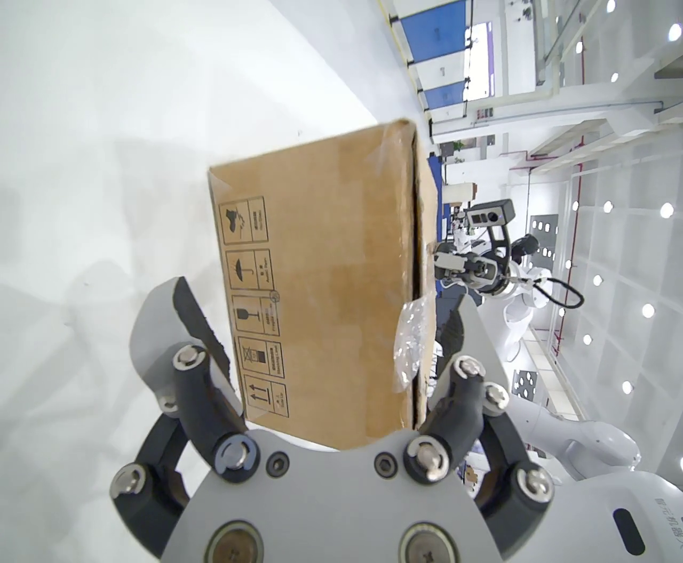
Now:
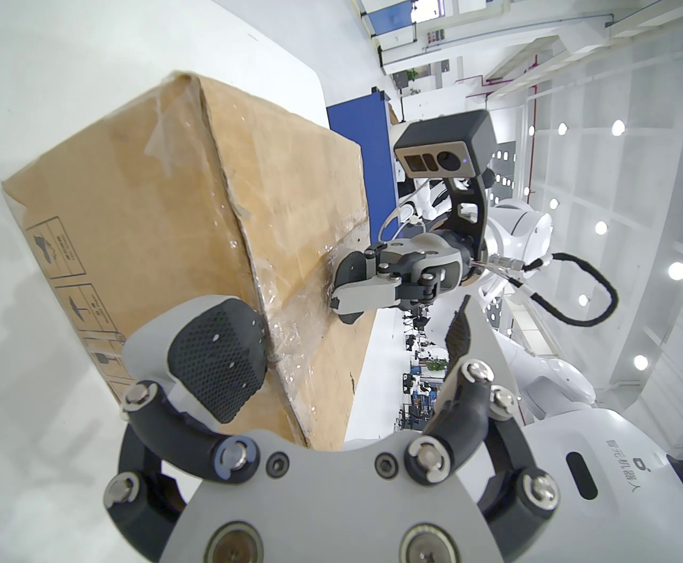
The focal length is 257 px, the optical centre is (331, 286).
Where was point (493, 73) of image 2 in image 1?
[538, 150]
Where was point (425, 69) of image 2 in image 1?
[470, 141]
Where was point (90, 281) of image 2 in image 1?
[269, 247]
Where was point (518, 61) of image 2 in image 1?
[564, 140]
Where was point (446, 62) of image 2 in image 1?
[492, 136]
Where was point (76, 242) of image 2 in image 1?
[270, 217]
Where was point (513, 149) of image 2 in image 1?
[555, 222]
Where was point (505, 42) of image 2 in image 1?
[552, 122]
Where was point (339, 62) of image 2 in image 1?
hidden
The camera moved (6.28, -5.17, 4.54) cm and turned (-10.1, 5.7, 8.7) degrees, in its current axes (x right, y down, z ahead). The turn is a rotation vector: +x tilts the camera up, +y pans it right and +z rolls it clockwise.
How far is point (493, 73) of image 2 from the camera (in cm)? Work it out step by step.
Same point in image 1: (538, 150)
Lens distortion: too large to triangulate
Depth ≈ 575.7 cm
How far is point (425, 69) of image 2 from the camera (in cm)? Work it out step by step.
Same point in image 1: (470, 141)
Lens distortion: too large to triangulate
Depth ≈ 593.8 cm
